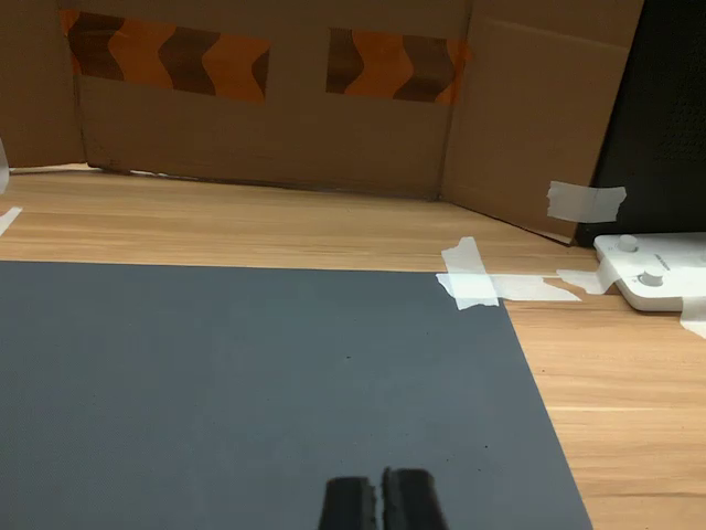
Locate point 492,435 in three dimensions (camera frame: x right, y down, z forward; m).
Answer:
(0.076, 0.093, 0.369)

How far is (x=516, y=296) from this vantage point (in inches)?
19.03

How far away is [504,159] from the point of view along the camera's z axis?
55.1 centimetres

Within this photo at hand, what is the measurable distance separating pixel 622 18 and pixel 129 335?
0.387 m

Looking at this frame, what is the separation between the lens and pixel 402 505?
3.87 inches

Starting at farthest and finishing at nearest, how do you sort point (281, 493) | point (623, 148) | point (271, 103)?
point (271, 103)
point (623, 148)
point (281, 493)

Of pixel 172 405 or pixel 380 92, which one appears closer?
pixel 172 405

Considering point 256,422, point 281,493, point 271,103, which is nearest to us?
point 281,493

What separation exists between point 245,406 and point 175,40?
12.48 inches

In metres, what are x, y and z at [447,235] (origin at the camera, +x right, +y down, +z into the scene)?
(0.076, -0.025, 0.549)

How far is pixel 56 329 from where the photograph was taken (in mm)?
418

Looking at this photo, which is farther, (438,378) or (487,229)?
(487,229)

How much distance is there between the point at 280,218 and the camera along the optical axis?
1.820 ft

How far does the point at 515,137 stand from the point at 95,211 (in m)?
0.343

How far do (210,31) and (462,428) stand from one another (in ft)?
1.193

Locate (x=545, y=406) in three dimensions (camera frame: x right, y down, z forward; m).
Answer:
(0.111, 0.081, 0.391)

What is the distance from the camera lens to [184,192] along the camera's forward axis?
58.1 centimetres

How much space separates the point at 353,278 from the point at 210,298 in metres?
0.103

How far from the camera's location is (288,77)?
0.551 metres

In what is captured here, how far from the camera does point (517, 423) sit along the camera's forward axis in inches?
14.87

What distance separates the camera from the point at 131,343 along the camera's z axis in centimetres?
41.1

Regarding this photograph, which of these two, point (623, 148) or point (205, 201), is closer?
point (623, 148)

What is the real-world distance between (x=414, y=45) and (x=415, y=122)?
2.48 inches
